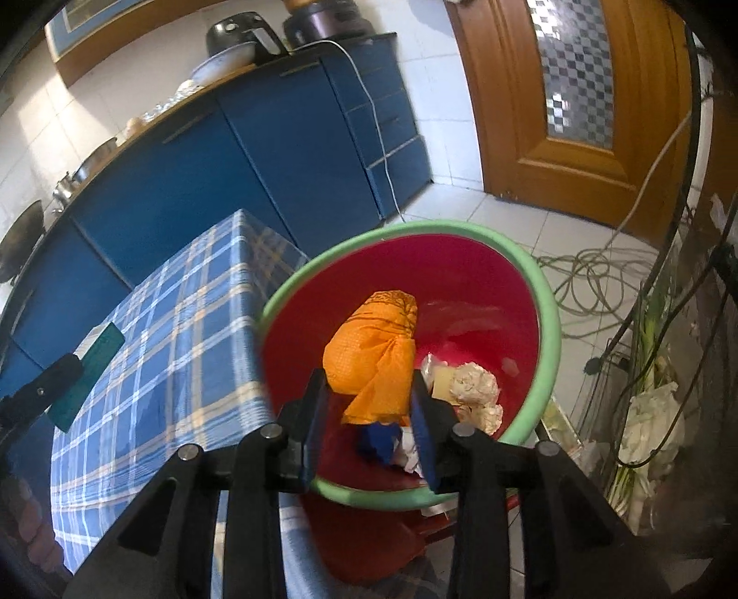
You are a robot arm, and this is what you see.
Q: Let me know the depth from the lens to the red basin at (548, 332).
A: around 142mm
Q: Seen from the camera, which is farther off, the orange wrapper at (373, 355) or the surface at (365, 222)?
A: the surface at (365, 222)
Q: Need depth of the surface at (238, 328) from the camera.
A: around 213mm
